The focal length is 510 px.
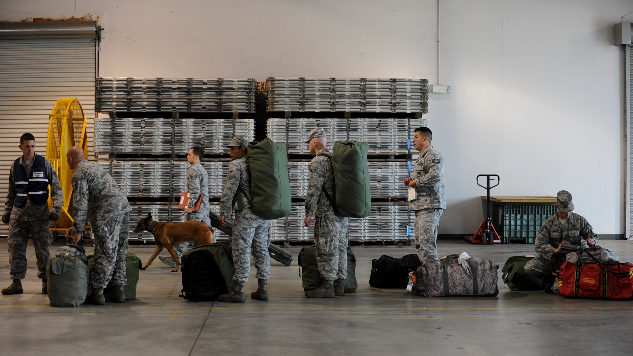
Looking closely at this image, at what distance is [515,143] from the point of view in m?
12.3

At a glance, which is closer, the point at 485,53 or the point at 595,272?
the point at 595,272

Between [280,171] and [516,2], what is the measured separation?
30.4 feet

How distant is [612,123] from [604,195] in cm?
173

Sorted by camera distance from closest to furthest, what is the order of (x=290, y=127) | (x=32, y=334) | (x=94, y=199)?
(x=32, y=334) → (x=94, y=199) → (x=290, y=127)

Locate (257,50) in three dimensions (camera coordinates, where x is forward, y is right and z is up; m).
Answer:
(11.96, -1.37, 2.96)

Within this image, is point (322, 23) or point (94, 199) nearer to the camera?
point (94, 199)

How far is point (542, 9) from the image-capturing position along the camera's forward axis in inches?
487

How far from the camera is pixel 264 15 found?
11953 mm

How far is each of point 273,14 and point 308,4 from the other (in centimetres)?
86

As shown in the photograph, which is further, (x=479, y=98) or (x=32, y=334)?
(x=479, y=98)

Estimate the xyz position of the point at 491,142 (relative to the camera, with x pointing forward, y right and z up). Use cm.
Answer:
(1232, 421, 85)

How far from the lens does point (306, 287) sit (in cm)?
640

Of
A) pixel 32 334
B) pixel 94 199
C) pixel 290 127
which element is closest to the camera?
pixel 32 334

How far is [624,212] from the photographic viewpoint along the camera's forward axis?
41.0 feet

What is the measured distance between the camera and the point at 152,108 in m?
10.9

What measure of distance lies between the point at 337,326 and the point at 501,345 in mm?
1492

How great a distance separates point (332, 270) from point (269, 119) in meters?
5.59

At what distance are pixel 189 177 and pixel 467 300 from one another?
176 inches

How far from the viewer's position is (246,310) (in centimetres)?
557

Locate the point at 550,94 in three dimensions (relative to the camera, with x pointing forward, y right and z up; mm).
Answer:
(12359, 5619, 2009)

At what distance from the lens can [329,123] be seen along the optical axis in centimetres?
1100

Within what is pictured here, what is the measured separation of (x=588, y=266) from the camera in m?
6.11
